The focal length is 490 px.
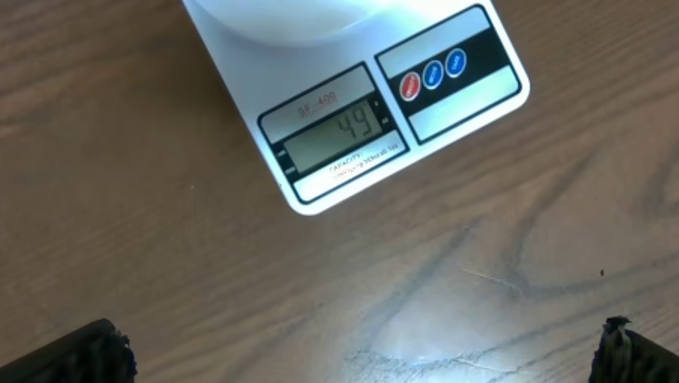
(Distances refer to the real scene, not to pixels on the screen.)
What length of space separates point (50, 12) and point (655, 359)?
0.345 m

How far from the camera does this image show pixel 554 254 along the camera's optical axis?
0.278m

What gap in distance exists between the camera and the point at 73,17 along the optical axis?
30.0 centimetres

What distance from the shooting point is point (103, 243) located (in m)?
0.292

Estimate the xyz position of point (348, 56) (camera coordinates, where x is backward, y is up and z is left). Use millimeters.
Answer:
(-267, 74, -5)

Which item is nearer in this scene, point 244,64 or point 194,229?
point 244,64

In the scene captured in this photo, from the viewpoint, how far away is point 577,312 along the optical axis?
0.904 feet

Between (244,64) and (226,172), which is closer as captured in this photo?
(244,64)

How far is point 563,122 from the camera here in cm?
28.1

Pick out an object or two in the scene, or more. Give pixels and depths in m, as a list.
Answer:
- scale (467, 3): 0.266 m

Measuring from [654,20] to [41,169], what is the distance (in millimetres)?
377

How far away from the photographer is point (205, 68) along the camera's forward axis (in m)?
0.294

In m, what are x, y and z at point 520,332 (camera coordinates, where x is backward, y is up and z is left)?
(-0.277, -0.081, -0.104)

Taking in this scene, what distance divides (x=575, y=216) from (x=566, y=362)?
8.4 cm

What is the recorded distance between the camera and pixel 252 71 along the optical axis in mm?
269

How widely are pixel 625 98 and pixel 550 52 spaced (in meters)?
0.053

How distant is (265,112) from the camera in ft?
0.884
